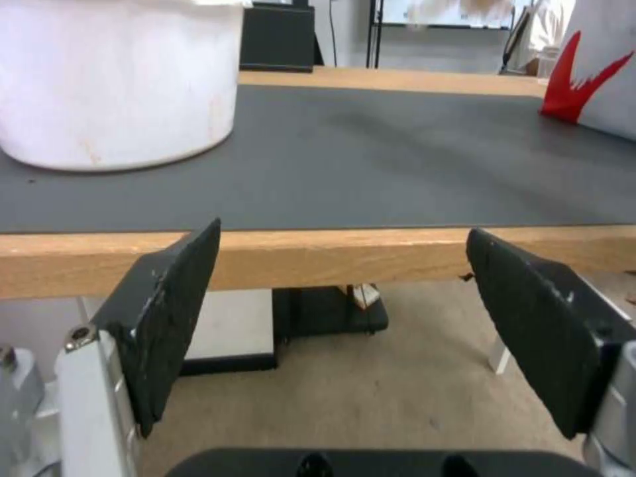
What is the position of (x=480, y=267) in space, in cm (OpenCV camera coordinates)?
(6.2, 0.8, 12.2)

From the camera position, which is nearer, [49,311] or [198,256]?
[198,256]

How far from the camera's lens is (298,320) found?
1.275 metres

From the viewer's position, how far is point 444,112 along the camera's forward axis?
46.8 cm

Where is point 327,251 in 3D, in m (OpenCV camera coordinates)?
(0.007, 0.005, 0.210)

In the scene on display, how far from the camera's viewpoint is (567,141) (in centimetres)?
39.1

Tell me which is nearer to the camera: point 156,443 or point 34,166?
point 34,166

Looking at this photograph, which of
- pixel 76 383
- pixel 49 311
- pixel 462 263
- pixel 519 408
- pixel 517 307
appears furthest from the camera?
pixel 519 408

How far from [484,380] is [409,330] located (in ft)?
0.992

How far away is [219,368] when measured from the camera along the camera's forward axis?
1112 millimetres

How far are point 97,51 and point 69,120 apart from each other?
1.85 inches

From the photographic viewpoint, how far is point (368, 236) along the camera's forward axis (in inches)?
8.47

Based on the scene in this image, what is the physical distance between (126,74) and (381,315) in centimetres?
120.9

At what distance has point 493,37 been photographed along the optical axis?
9.812 feet

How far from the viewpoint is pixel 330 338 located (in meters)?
1.267

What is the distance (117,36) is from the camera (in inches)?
8.25

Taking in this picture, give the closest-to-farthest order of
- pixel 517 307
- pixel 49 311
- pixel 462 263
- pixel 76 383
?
pixel 76 383
pixel 517 307
pixel 462 263
pixel 49 311

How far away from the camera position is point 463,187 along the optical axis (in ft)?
0.894

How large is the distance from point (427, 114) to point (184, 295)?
0.424m

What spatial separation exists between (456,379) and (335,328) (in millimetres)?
461

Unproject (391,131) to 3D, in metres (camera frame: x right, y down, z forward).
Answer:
(0.087, -0.097, 0.379)

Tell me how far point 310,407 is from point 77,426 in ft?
3.460

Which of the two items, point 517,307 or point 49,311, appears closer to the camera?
point 517,307
